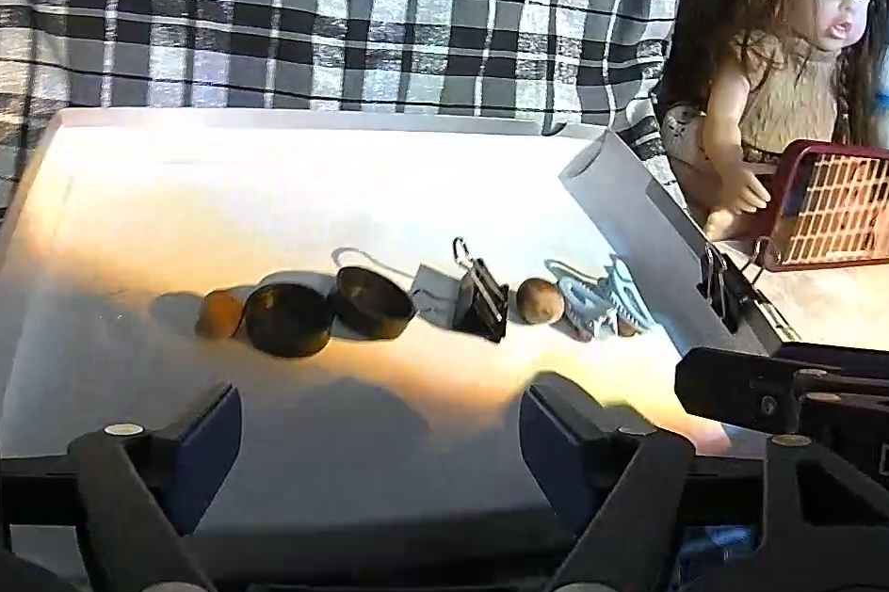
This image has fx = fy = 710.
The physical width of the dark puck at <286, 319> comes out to 1.3 inches.
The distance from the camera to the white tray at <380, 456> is 8.9 inches.
